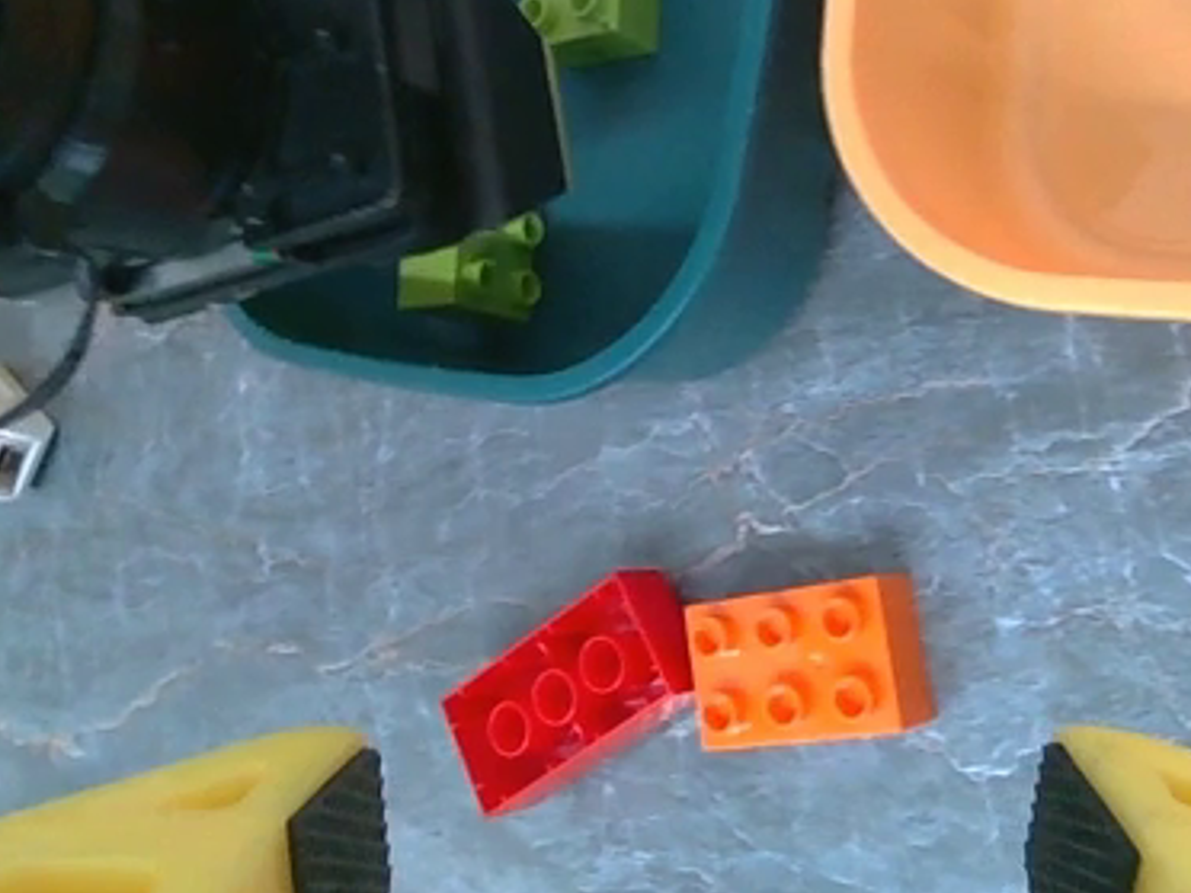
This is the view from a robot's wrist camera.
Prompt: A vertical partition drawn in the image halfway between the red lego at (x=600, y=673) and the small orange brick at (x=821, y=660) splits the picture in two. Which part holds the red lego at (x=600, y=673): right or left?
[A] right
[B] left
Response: [B] left

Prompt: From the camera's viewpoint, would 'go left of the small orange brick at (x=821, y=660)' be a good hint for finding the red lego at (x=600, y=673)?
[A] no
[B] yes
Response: [B] yes

